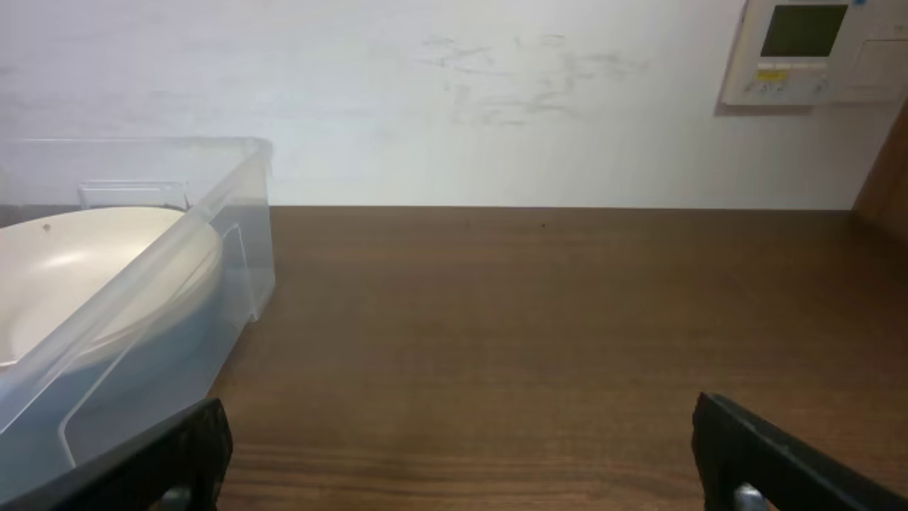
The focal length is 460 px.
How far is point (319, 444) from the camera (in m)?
0.294
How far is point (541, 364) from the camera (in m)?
0.360
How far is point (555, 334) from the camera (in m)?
0.392
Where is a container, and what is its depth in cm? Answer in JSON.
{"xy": [172, 270], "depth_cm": 25.6}
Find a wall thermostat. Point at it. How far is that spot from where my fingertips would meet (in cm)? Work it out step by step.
Where the fingertips would meet: at (448, 423), depth: about 9.5 cm
Wall thermostat: at (810, 53), depth: about 53.1 cm
Forward = object depth - fingertip depth = 53.1 - 9.5 = 43.6 cm
Right of the fingertips: about 42.1 cm
Down from the fingertips: about -26.9 cm
Distance = sqrt(forward^2 + right^2 + down^2) = sqrt(43.6^2 + 42.1^2 + (-26.9)^2) = 66.3 cm
